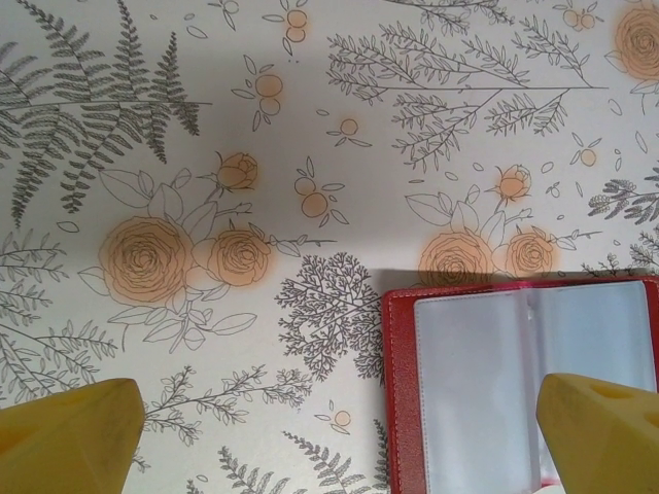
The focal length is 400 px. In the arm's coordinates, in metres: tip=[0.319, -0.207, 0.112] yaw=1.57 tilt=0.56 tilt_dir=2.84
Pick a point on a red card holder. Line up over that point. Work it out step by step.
Red card holder: pixel (399, 333)
Going straight down, the gripper lands at: (302, 337)
Offset right in the picture ≈ 0.044 m
Offset up in the picture ≈ 0.001 m
Picture right, in the arm's axes = (cos(yaw), sin(yaw)) = (cos(1.57), sin(1.57)) = (0.001, 1.000)
Picture up, in the arm's axes = (-sin(yaw), cos(yaw)) = (-1.000, 0.001)
Move = offset right × picture right + offset up × picture up = 0.044 × (0.001, 1.000) + 0.001 × (-1.000, 0.001) = (-0.001, 0.044) m
Target = tip + move = (0.319, -0.207) + (-0.001, 0.044) = (0.318, -0.163) m
Length of the move = √((-0.001)² + 0.044²) = 0.044 m
Lined up before moving (within 0.02 m)? 0.044 ≥ 0.02, so no
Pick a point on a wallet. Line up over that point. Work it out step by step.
Wallet: pixel (470, 350)
Going straight down, the gripper lands at: (302, 337)
Offset right in the picture ≈ 0.082 m
Offset up in the picture ≈ -0.009 m
Picture right, in the arm's axes = (cos(yaw), sin(yaw)) = (cos(1.57), sin(1.57)) = (0.001, 1.000)
Picture up, in the arm's axes = (-sin(yaw), cos(yaw)) = (-1.000, 0.001)
Move = offset right × picture right + offset up × picture up = 0.082 × (0.001, 1.000) + (-0.009) × (-1.000, 0.001) = (0.009, 0.082) m
Target = tip + move = (0.319, -0.207) + (0.009, 0.082) = (0.328, -0.125) m
Length of the move = √(0.009² + 0.082²) = 0.082 m
Lined up before moving (within 0.02 m)? 0.082 ≥ 0.02, so no
